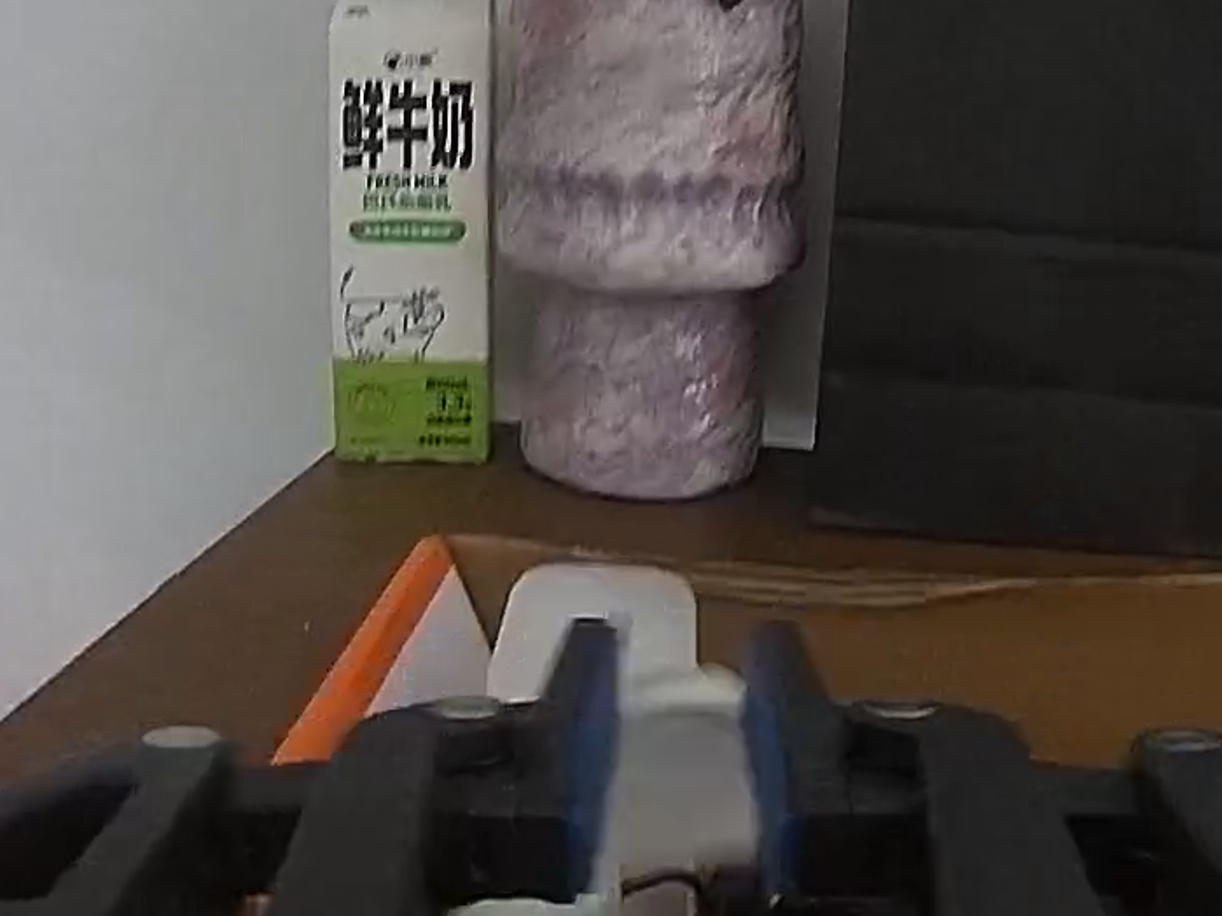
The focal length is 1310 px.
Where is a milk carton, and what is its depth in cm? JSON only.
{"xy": [408, 107], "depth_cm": 56.1}
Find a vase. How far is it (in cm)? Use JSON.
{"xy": [651, 138], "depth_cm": 51.7}
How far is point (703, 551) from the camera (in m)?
0.525
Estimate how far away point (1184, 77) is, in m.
0.490
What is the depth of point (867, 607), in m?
0.333
